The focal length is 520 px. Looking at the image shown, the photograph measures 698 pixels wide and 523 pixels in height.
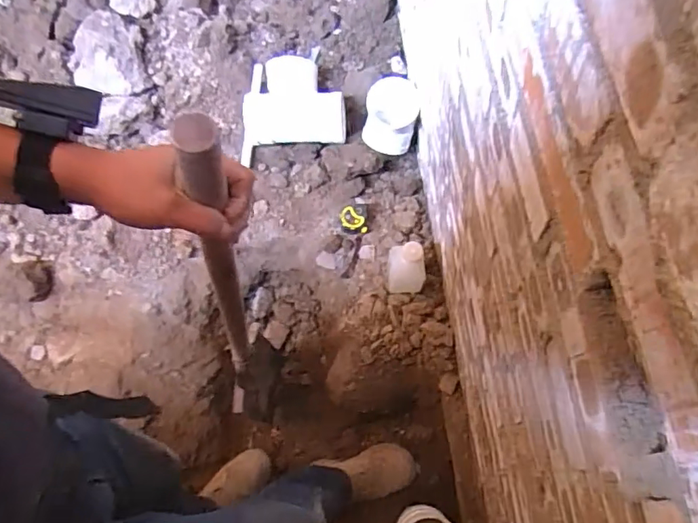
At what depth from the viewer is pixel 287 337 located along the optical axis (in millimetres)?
1427

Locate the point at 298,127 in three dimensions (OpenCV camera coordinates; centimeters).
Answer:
(-11.9, -32.8, 129.3)

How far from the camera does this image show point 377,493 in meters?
1.16

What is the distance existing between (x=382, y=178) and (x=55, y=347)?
2.787 ft

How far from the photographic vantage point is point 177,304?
4.177 feet

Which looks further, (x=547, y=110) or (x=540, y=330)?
(x=540, y=330)

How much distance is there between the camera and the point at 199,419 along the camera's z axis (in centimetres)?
130.6

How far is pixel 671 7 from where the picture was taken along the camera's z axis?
19.4 centimetres

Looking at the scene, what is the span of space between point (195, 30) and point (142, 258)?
1.879 ft

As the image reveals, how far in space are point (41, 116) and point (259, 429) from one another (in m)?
1.07

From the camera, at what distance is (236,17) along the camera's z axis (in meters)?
1.48

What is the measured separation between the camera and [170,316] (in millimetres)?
1267

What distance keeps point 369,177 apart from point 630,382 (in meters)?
1.05

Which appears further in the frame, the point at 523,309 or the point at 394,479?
the point at 394,479

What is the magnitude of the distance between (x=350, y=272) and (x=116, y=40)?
76.2 cm

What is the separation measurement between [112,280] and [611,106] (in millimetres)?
1196

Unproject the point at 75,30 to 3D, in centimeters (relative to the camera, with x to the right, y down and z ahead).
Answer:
(-64.1, -54.9, 131.3)

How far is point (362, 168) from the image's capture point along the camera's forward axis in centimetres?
127.1

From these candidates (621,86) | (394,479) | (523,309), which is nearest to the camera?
(621,86)

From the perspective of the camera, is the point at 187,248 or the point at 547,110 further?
the point at 187,248

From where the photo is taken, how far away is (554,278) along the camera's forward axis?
1.300ft

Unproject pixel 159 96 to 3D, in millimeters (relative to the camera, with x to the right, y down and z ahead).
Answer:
(-452, -398, 1310)

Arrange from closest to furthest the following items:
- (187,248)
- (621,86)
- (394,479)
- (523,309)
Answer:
1. (621,86)
2. (523,309)
3. (394,479)
4. (187,248)
